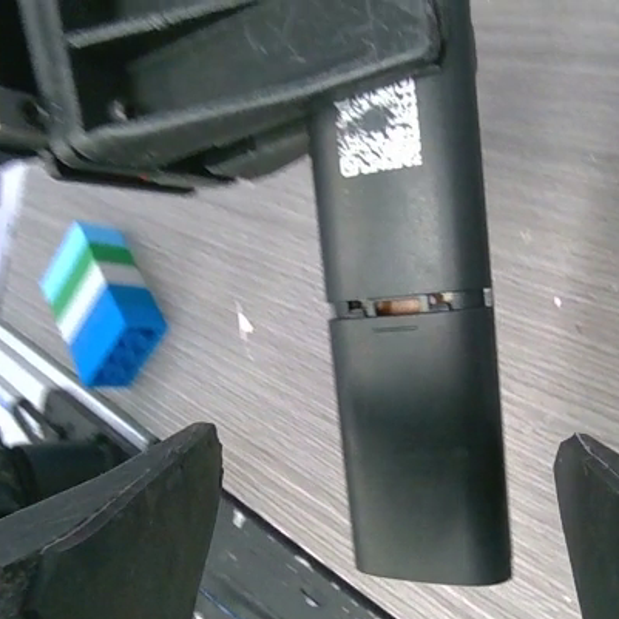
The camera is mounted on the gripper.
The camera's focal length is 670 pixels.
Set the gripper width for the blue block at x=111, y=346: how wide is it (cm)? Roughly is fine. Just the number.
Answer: 5
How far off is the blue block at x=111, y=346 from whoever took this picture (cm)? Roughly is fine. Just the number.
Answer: 43
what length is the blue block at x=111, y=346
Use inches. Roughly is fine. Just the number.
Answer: 3
